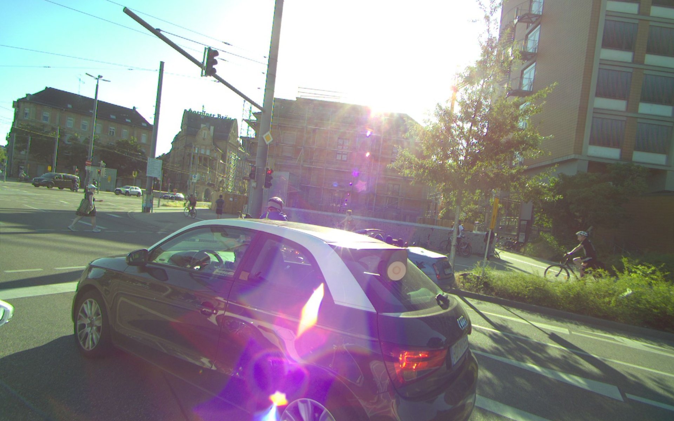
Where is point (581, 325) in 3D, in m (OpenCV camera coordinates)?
(5.16, 2.17, 7.37)

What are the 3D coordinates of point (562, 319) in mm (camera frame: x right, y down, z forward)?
(5056, 2155, 7803)

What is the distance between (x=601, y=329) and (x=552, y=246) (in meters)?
18.6

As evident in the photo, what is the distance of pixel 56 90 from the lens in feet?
250

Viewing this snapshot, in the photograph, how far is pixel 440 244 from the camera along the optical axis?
18.3 m

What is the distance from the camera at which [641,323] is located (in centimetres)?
767

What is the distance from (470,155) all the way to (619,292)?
4619 mm

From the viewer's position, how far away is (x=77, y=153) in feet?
229

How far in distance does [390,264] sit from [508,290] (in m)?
7.84

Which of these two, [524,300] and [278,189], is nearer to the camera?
[524,300]

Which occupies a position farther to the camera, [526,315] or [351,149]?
[351,149]

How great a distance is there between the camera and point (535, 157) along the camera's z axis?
10208 mm

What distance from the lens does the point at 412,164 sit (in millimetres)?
10221

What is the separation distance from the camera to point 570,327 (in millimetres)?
7149

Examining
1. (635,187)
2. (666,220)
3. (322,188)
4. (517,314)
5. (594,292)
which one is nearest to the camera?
(517,314)

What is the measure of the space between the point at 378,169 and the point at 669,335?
104 ft

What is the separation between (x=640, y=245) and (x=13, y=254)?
108 ft

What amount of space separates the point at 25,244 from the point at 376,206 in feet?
108

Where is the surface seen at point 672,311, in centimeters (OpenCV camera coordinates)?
(704, 186, 730)

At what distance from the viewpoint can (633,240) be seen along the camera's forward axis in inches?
987

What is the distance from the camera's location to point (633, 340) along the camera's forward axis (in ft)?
21.9

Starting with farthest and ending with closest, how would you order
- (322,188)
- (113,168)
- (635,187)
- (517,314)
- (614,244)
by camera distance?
(113,168), (322,188), (614,244), (635,187), (517,314)

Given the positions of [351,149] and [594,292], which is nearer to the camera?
[594,292]
